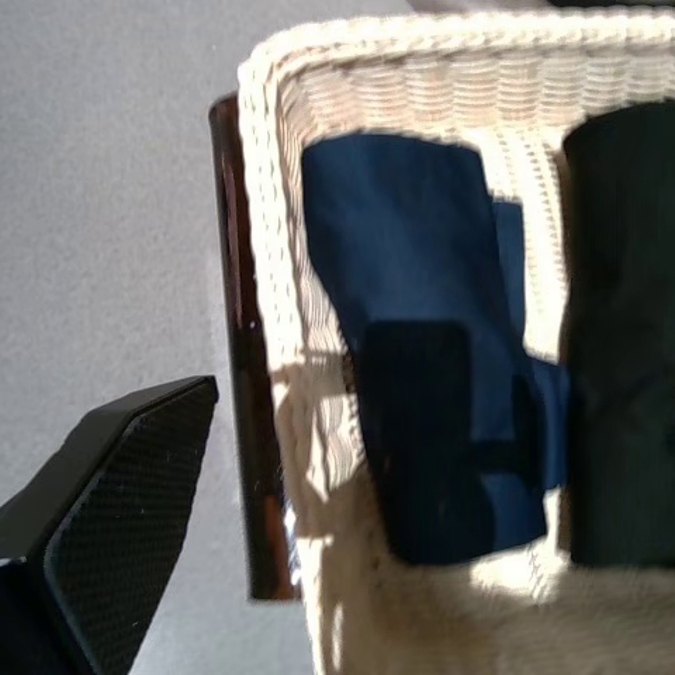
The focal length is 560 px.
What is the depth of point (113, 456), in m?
0.077
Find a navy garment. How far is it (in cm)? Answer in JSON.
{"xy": [419, 366], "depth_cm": 25.3}
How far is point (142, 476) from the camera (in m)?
0.085
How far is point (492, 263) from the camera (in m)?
0.286
